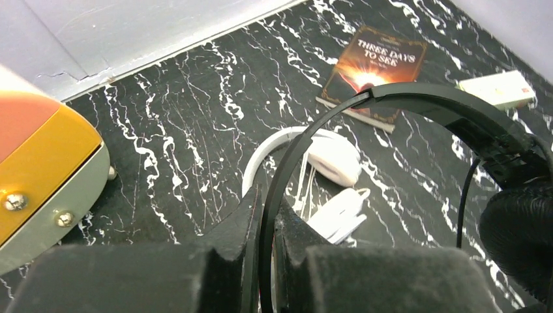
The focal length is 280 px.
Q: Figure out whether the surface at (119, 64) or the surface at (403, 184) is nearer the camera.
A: The surface at (403, 184)
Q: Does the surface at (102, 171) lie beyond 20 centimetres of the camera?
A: Yes
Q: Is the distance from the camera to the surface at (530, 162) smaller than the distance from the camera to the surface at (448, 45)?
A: Yes
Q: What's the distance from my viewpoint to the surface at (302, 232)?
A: 8.8 centimetres
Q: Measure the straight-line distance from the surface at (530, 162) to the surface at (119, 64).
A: 62.5 centimetres
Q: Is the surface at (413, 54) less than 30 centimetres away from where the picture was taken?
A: No
